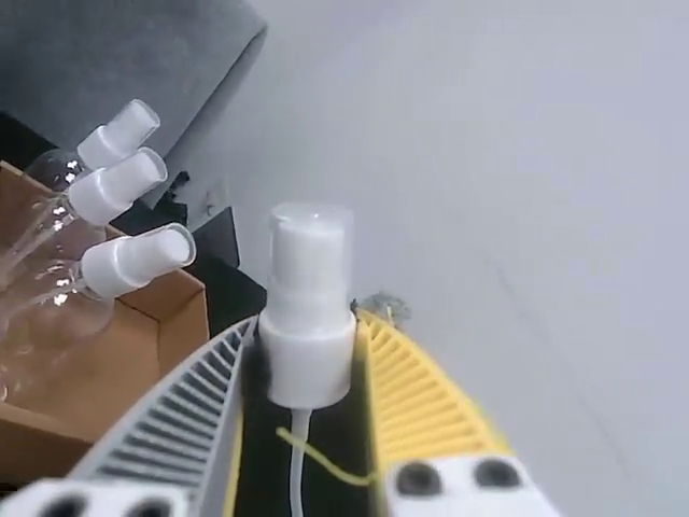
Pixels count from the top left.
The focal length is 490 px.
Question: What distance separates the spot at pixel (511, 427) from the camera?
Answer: 0.777 m

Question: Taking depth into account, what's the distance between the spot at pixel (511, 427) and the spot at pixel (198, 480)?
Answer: 0.797 m

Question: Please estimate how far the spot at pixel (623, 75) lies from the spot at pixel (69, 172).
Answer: 0.964 m

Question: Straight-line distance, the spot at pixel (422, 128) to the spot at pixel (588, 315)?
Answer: 0.602 m

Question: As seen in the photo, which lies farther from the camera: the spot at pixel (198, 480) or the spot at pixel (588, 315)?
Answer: the spot at pixel (588, 315)

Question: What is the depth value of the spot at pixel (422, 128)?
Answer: 1.192 m

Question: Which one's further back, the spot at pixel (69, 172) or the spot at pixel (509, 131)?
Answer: the spot at pixel (509, 131)

